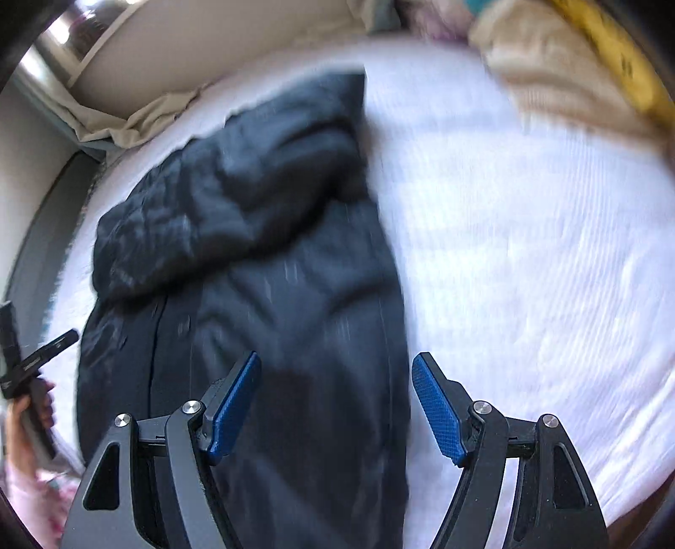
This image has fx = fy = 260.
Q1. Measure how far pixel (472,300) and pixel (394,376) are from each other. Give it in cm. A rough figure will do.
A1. 7 cm.

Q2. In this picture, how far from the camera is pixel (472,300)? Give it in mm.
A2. 154 mm.

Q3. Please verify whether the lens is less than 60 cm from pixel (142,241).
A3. Yep.

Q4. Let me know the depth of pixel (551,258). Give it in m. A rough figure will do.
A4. 0.14 m.

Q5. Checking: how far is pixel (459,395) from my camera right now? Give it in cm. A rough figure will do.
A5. 8 cm.

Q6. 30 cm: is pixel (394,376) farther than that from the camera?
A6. Nope.

